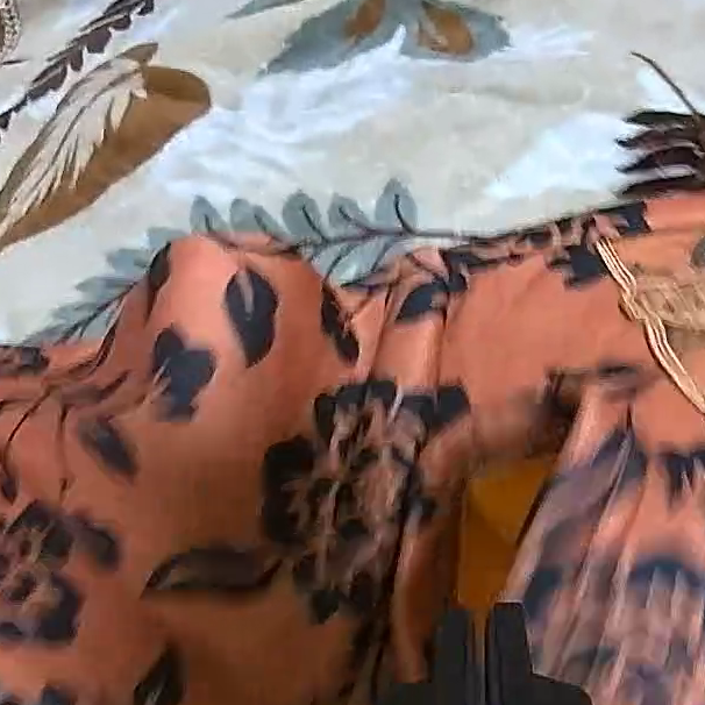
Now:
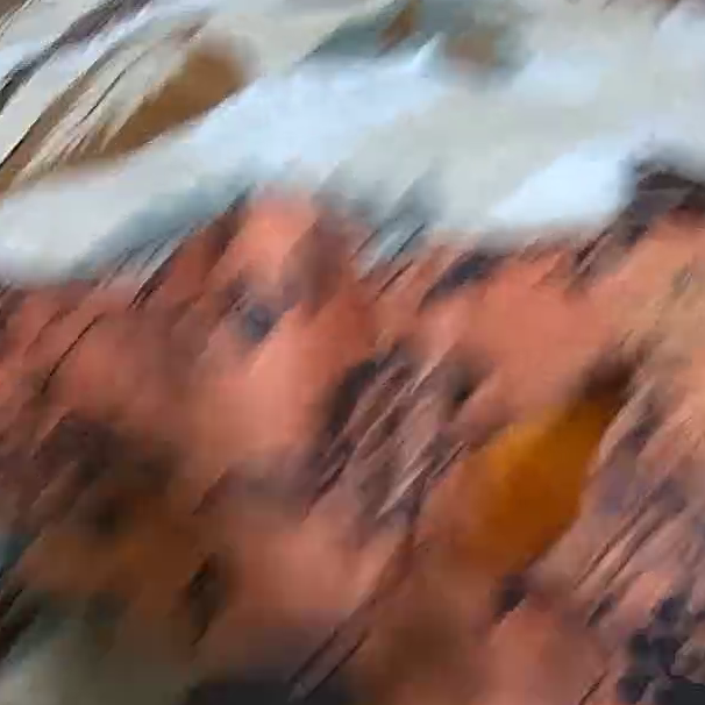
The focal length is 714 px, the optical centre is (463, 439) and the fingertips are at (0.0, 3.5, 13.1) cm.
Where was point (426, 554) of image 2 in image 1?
[399, 622]
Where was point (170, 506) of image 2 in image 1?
[121, 590]
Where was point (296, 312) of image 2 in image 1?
[236, 358]
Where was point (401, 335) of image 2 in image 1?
[368, 368]
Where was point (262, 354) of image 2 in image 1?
[203, 408]
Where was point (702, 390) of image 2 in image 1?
out of view
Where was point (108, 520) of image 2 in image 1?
[74, 604]
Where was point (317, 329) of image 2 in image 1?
[260, 375]
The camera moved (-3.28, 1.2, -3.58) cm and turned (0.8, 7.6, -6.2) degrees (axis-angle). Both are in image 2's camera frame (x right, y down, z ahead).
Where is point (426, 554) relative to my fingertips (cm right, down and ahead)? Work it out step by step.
In image 1: (399, 622)
Lens distortion: small
Without the rotation = (399, 622) rotated by (-0.8, -7.6, 6.2) degrees = (281, 624)
Shift in x = 281 - 426 = -145 px
Pixels from centre = 281 - 463 = -182 px
Depth = (focal length * move right - pixels from centre * move ahead) / shift = (714 * (-3.28) - (-182) * (-3.58)) / (-145) = (-2341.92 - 651.56) / (-145) = -2993.48 / (-145) = 20.6 cm
Right of the camera = (x - centre x) * depth / focal length = (426 - 463) * 20.6 / 714 = -1.1 cm
Down from the camera = (y - centre y) * depth / focal length = (554 - 439) * 20.6 / 714 = 3.3 cm
From the fingertips = (right, down, depth) - fingertips = (-1.1, 3.3, 20.6) - (0.0, 3.5, 13.1) = (-1.1, -0.2, 7.5) cm
Would the fingertips close on that exact spot? no
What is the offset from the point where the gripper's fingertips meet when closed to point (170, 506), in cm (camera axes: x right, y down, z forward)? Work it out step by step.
In image 1: (121, 590)
Lens distortion: too large to triangulate
Depth: about 20.0 cm
Right of the camera: about -8.8 cm
Down from the camera: about 2.0 cm
From the fingertips = (right, down, depth) - fingertips = (-8.8, 2.0, 20.0) - (0.0, 3.5, 13.1) = (-8.8, -1.5, 6.9) cm
Would the fingertips close on that exact spot? no
